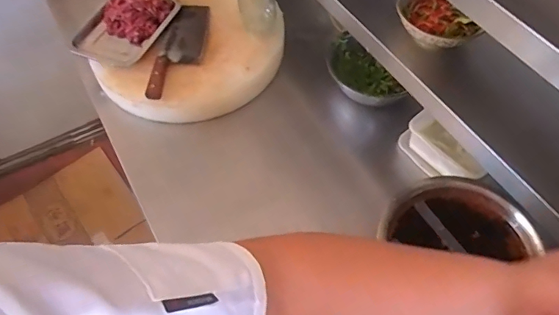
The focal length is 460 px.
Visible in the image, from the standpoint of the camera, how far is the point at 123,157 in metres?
1.06

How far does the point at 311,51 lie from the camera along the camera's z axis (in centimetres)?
106.9

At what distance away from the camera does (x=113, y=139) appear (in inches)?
41.42

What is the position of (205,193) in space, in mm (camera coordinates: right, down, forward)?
(-171, 82, 1053)

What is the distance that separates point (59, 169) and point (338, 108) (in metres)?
1.32

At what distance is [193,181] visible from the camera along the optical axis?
1055mm

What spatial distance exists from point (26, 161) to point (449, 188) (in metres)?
1.70

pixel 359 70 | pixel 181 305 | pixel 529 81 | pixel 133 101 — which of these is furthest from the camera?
pixel 359 70

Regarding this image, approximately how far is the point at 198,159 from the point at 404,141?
46.0 cm

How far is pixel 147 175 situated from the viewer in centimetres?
105.0

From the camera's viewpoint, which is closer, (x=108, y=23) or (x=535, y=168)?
(x=535, y=168)

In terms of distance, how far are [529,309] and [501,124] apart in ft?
1.54

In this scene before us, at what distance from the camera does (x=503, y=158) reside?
854 mm

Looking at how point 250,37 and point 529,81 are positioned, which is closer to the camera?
point 529,81

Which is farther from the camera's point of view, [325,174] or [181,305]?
[325,174]

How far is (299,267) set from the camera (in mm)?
415

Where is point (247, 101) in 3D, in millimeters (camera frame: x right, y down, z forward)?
(-74, -130, 1062)

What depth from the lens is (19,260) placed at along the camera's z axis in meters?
0.26

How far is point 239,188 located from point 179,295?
738mm

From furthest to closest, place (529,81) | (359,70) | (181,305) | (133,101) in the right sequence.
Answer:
1. (359,70)
2. (133,101)
3. (529,81)
4. (181,305)

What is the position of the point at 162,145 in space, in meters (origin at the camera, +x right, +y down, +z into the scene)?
(-0.271, -0.028, 1.051)

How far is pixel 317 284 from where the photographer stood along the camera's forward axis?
0.41 metres

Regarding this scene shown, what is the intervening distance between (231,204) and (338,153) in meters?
0.27
